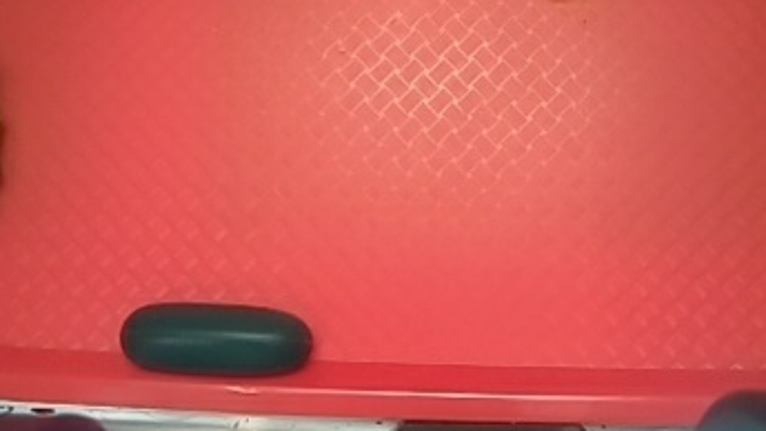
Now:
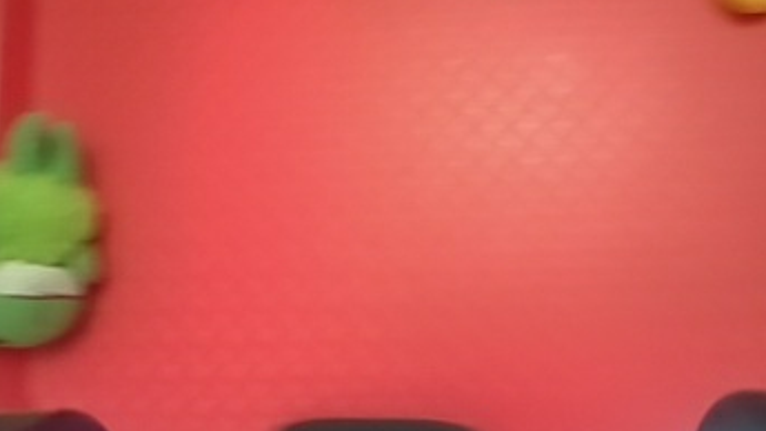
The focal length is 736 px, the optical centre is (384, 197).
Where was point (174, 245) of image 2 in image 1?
[62, 153]
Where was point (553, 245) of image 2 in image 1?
[381, 172]
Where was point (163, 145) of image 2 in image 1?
[58, 67]
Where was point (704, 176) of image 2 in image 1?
[511, 123]
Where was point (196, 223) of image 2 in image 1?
[82, 136]
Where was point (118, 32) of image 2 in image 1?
out of view
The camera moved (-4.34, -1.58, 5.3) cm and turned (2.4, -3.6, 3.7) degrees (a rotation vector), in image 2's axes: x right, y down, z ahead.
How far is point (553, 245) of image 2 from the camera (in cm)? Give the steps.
Match in image 1: (381, 172)
Lens distortion: small
With the camera's turn undone = (381, 172) rotated by (-2.4, 3.6, -3.7) degrees = (427, 202)
Disparity in x = 427 - 553 = -126 px
Pixels from centre = 427 - 384 = 43 px
Depth = (focal length × move right - pixels from centre × move ahead) / disparity = (736 × (-4.34) - 43 × 5.3) / (-126) = (-3194.24 - 227.9) / (-126) = -3422.14 / (-126) = 27.2 cm
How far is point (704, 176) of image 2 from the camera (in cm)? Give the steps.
Match in image 1: (511, 123)
Lens distortion: small
With the camera's turn undone = (511, 123) rotated by (-2.4, 3.6, -3.7) degrees = (555, 144)
Disparity in x = 555 - 704 = -149 px
Pixels from centre = 555 - 384 = 171 px
Depth = (focal length × move right - pixels from centre × move ahead) / disparity = (736 × (-4.34) - 171 × 5.3) / (-149) = (-3194.24 - 906.3) / (-149) = -4100.54 / (-149) = 27.5 cm
